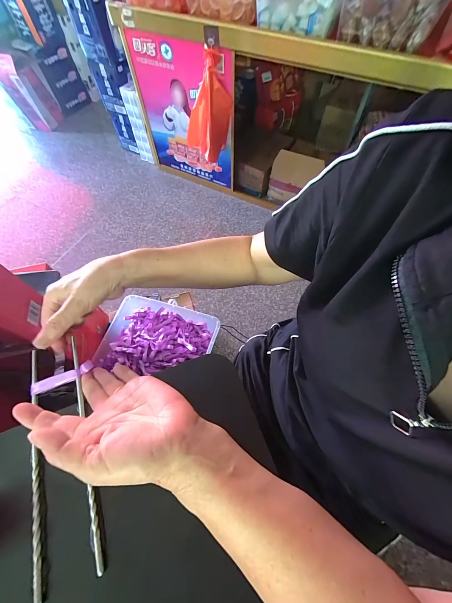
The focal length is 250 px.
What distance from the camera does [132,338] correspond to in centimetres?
67.4

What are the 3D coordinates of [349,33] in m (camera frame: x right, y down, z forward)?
(0.436, -0.947, 0.868)

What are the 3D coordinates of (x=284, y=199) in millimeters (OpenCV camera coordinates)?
(341, -597, 1440)

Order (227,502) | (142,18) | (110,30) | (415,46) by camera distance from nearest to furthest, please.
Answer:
(227,502)
(415,46)
(142,18)
(110,30)

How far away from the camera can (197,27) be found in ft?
3.152

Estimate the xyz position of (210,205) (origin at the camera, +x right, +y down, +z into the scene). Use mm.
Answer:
(-100, -599, 1542)

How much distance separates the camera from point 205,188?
5.328 feet

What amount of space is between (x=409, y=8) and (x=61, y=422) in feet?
4.604

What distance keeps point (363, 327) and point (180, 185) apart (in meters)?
1.698

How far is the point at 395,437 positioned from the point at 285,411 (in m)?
0.227

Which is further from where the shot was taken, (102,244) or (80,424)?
(102,244)

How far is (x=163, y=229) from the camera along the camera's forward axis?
1441 mm

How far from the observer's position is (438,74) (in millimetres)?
887

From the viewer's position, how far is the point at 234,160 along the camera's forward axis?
1.514 m

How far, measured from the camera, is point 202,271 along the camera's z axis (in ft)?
1.184

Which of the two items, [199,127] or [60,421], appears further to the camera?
[199,127]

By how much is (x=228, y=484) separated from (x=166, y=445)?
55 mm

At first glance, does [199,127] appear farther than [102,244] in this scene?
No

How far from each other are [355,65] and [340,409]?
1.204 meters

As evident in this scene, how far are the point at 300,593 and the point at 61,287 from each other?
1.127 feet

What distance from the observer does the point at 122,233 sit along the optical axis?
56.87 inches

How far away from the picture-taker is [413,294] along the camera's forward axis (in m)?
0.154

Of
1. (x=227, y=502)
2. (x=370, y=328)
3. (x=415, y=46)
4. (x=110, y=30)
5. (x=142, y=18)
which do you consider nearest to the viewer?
(x=227, y=502)
